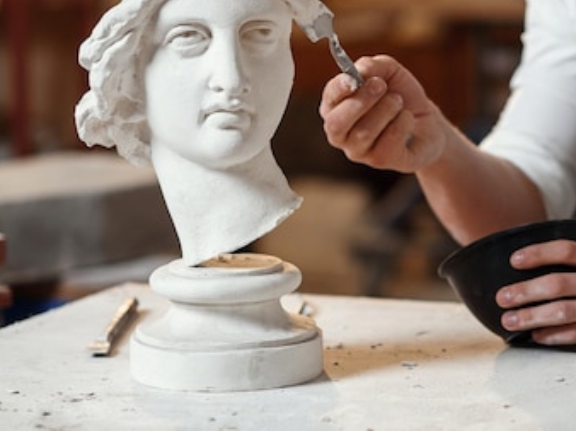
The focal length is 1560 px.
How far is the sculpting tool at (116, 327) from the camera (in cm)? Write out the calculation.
Edges: (137, 298), (93, 357)
True span across the view ≈ 9.2 cm
Span in the image = √((137 − 93)² + (357 − 298)²) = 74 px
Distance from the camera = focal length × true span ÷ span in the image = 1560 × 9.2 ÷ 74 = 193.9 cm
